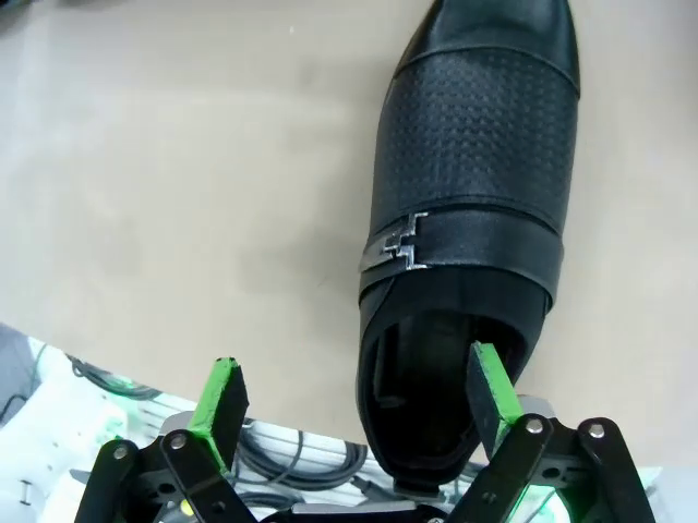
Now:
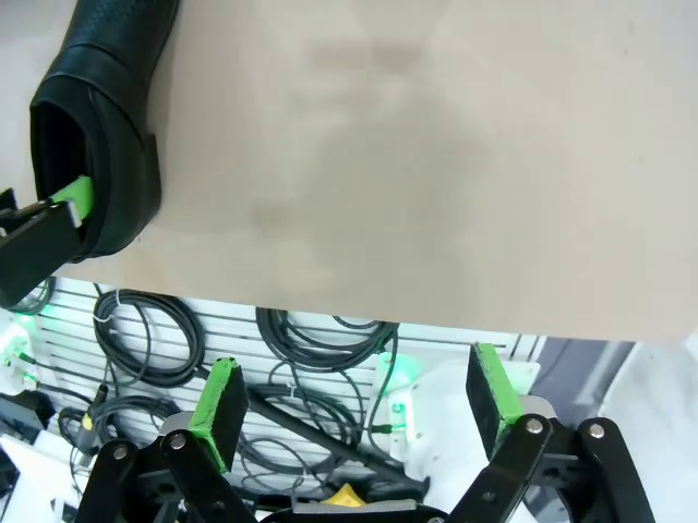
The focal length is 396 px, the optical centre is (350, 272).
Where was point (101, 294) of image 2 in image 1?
hidden
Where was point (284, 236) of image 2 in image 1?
[576, 407]
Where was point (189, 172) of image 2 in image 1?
hidden
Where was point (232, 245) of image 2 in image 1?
hidden
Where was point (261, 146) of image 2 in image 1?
[592, 325]
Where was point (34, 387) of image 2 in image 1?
hidden
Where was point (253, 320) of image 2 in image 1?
hidden
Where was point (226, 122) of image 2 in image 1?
[567, 296]
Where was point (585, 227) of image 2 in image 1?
out of view
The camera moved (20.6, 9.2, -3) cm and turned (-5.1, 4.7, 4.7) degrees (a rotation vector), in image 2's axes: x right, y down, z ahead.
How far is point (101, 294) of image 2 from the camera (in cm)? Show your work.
In image 1: hidden, so can't triangulate
Depth ~ 48.9 cm
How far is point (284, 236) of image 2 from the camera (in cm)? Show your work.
In image 1: (576, 407)
Lens distortion: too large to triangulate
Depth ~ 30.3 cm
